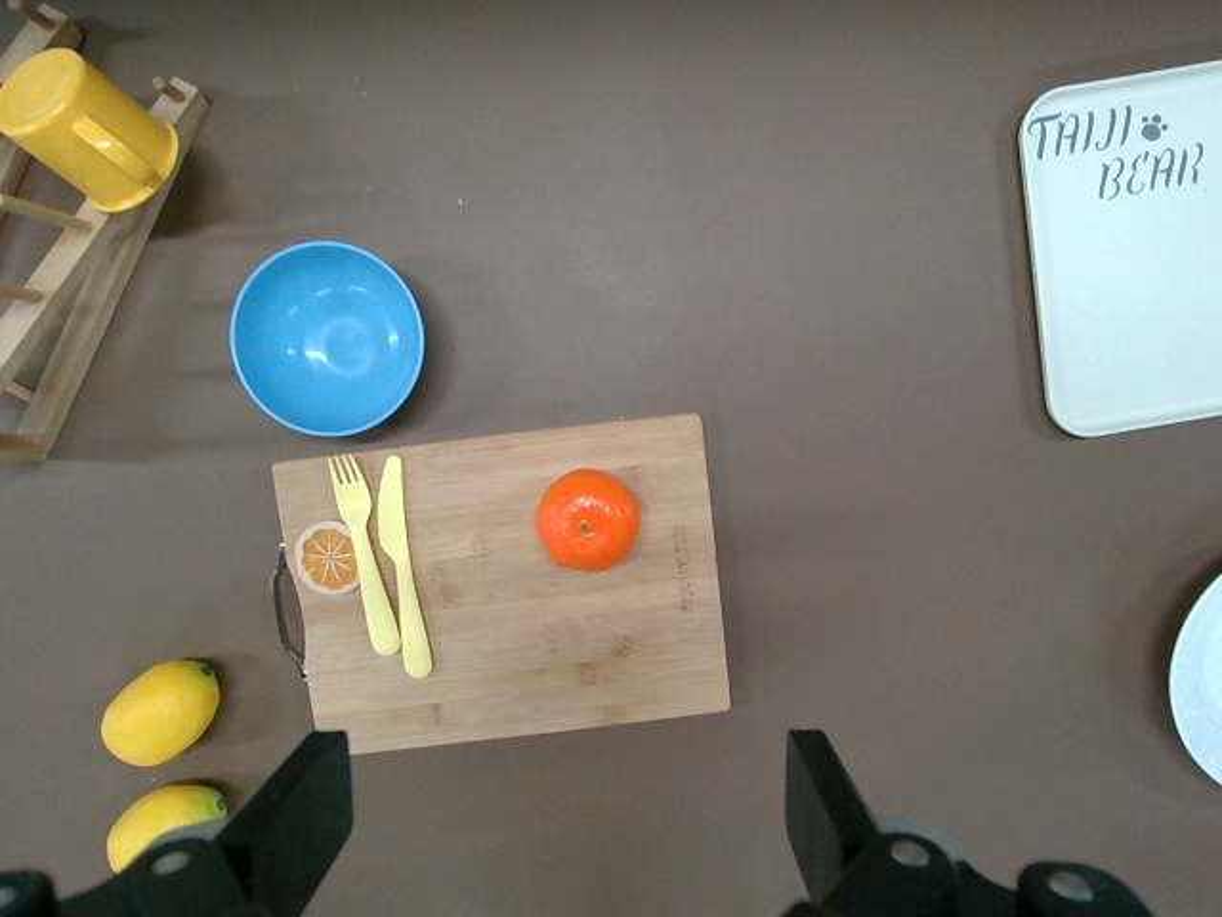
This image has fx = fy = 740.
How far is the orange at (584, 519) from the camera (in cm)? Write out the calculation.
Actual size ≈ 7.3 cm
Edge pixels: (537, 519), (640, 519)
Apparent size = 640 - 537 = 103 px
Depth = focal length · actual size / apparent size = 740 · 7.3 / 103 = 52.4 cm
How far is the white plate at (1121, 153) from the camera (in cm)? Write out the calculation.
Actual size ≈ 26.7 cm
Edge pixels: (1117, 80), (1154, 425)
Apparent size = √((1154 - 1117)² + (425 - 80)²) = 347 px
Depth = focal length · actual size / apparent size = 740 · 26.7 / 347 = 56.9 cm
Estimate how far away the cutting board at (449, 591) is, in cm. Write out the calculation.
Actual size ≈ 32.3 cm
Edge pixels: (302, 609), (715, 561)
Apparent size = √((715 - 302)² + (609 - 561)²) = 416 px
Depth = focal length · actual size / apparent size = 740 · 32.3 / 416 = 57.5 cm
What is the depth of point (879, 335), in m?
0.58
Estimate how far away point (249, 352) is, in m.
0.53
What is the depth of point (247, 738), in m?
0.60
